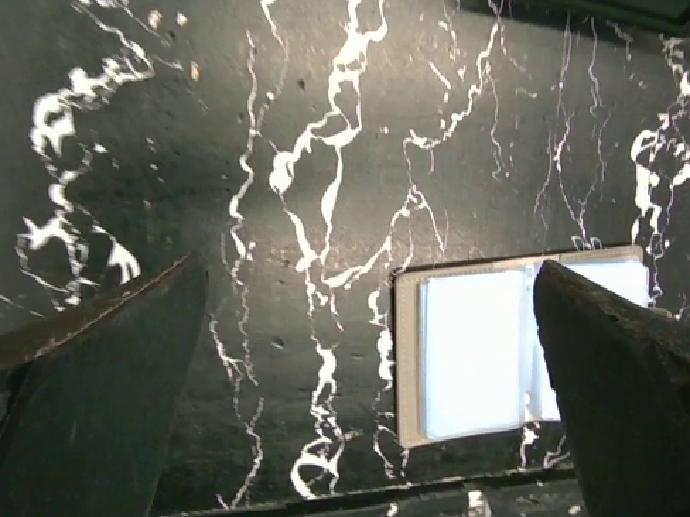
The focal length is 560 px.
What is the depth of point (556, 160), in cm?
31.9
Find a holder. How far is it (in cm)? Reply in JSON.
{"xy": [477, 351], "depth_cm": 31.2}
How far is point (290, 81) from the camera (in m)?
0.274
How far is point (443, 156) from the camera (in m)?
0.301
